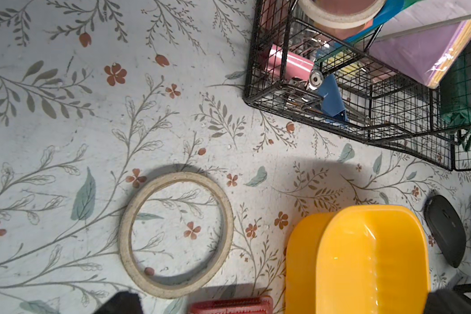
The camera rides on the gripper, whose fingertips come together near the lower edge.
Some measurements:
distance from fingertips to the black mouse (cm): 42.7
